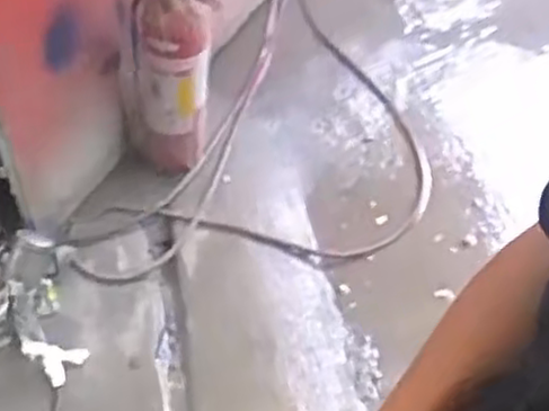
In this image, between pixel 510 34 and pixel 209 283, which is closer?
pixel 209 283

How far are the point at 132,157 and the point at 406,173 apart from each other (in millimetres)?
585

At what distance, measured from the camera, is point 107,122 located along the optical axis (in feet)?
5.011

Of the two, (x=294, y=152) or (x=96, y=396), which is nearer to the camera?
(x=96, y=396)

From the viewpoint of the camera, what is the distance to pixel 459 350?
472 mm

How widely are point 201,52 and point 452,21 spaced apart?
0.796 meters

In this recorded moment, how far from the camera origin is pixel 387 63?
1892mm

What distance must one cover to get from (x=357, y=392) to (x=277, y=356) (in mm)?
155

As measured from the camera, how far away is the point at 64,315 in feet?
4.999

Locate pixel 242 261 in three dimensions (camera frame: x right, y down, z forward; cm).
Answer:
(-6.3, 11.0, 162.8)

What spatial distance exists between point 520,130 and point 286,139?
1.709 ft

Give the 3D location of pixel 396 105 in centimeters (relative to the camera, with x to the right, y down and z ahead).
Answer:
(26.2, -21.9, 183.9)

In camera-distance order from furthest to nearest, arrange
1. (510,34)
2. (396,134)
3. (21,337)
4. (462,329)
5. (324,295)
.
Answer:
1. (510,34)
2. (396,134)
3. (324,295)
4. (21,337)
5. (462,329)

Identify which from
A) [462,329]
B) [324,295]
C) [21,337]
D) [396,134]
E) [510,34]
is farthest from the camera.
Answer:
[510,34]

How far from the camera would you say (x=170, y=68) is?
1436 mm

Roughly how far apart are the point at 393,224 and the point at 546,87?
54.6 centimetres

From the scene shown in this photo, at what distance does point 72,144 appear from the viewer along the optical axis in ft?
4.989

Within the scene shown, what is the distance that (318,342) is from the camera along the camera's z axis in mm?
1576

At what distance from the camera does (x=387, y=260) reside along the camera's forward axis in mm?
1684

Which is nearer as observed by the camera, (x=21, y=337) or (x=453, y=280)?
(x=21, y=337)

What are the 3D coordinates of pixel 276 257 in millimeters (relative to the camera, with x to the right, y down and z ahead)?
(3, 102, 1650)

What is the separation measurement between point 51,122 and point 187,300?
1.384ft

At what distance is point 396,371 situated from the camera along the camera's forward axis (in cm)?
153.7
